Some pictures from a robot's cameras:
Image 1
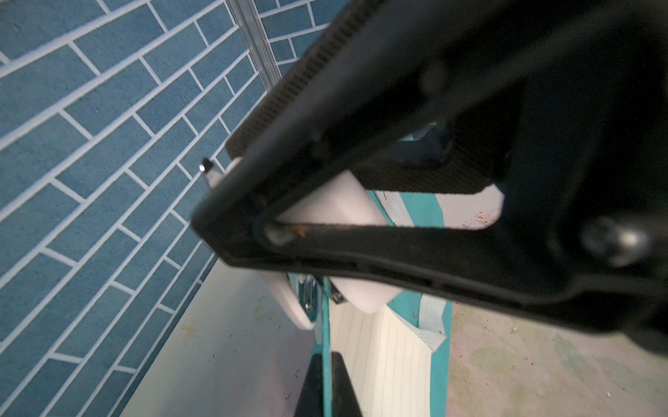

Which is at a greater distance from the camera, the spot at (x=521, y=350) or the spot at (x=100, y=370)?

the spot at (x=100, y=370)

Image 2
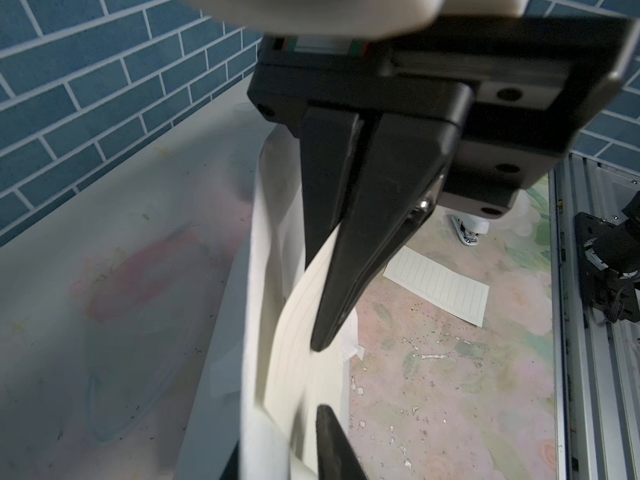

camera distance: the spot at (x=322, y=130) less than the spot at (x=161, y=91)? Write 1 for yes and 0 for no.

1

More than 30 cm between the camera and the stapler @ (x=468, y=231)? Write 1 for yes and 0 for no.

1

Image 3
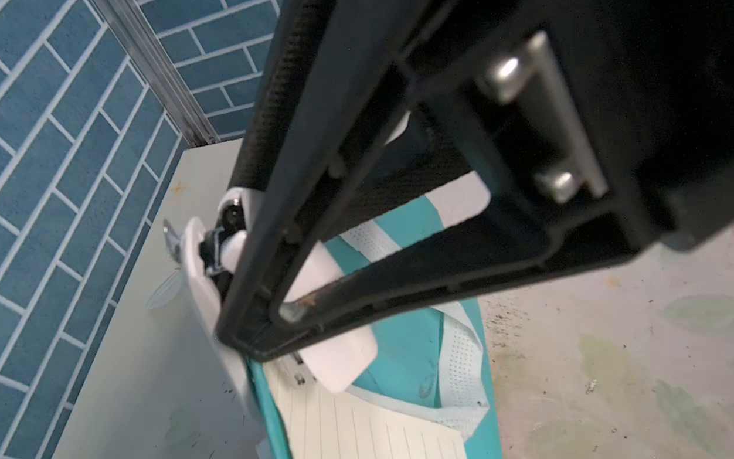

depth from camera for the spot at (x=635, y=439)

about 26.9 cm

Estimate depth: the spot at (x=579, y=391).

about 29.1 cm

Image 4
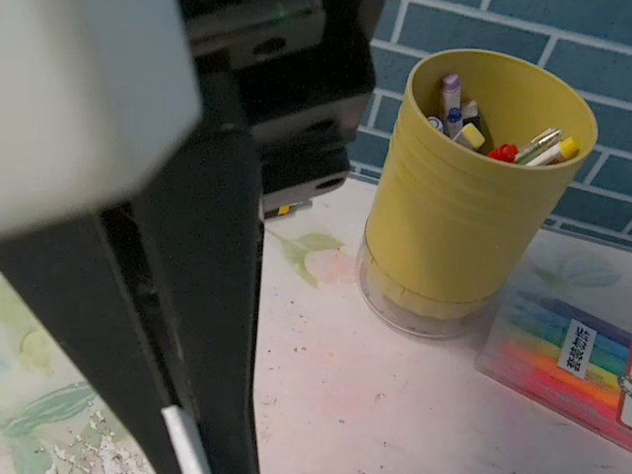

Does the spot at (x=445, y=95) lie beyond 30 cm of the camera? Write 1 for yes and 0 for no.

1

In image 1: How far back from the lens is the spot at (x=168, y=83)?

about 36.9 cm

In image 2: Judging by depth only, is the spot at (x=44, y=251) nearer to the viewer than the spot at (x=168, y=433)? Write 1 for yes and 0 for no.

0

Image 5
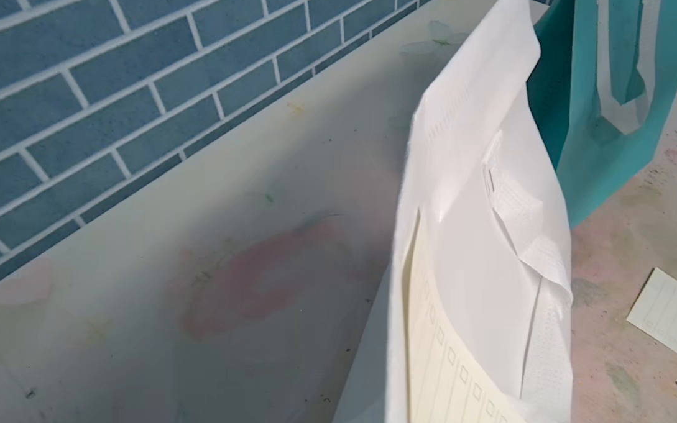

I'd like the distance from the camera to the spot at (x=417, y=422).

about 10.9 cm

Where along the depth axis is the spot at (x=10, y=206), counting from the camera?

about 41.0 cm

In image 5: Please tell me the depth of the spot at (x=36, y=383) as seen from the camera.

about 35.7 cm

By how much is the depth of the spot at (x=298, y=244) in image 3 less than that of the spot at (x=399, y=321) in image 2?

28.6 cm

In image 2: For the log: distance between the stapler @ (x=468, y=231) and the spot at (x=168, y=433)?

about 49.3 cm

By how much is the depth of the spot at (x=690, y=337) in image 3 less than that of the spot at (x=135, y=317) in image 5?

8.3 cm

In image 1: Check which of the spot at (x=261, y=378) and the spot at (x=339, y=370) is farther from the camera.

the spot at (x=261, y=378)

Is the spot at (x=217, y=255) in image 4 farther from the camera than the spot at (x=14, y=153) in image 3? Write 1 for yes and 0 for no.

0

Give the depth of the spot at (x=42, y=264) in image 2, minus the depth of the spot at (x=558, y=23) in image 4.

-20.6 cm

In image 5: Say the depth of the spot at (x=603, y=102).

about 32.0 cm

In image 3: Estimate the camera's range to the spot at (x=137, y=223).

about 50.3 cm

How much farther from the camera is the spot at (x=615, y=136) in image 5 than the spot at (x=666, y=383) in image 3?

6.9 cm

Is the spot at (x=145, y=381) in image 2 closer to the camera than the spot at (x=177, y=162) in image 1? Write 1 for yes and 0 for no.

1

